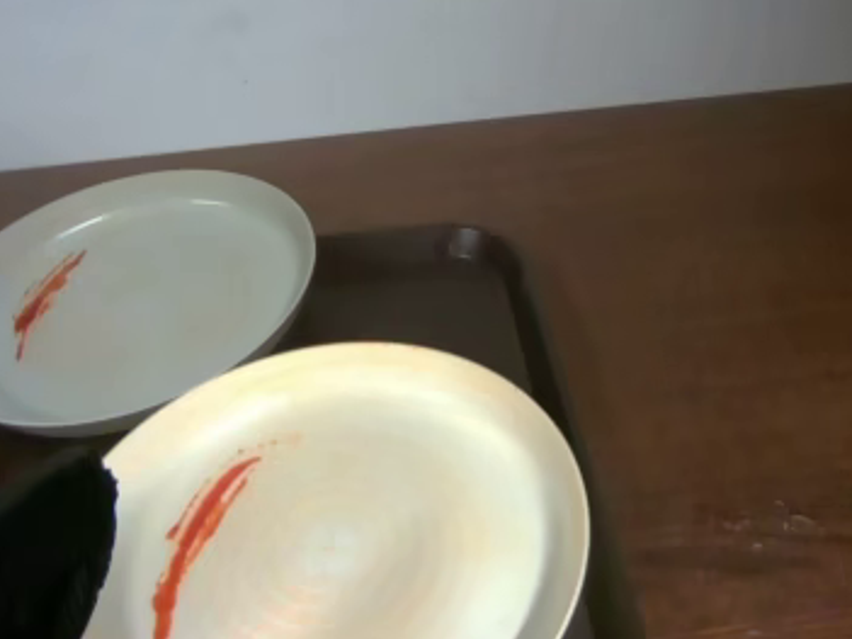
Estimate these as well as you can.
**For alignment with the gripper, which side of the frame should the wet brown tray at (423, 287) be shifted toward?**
right

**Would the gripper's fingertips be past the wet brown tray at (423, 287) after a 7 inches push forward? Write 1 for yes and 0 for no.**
0

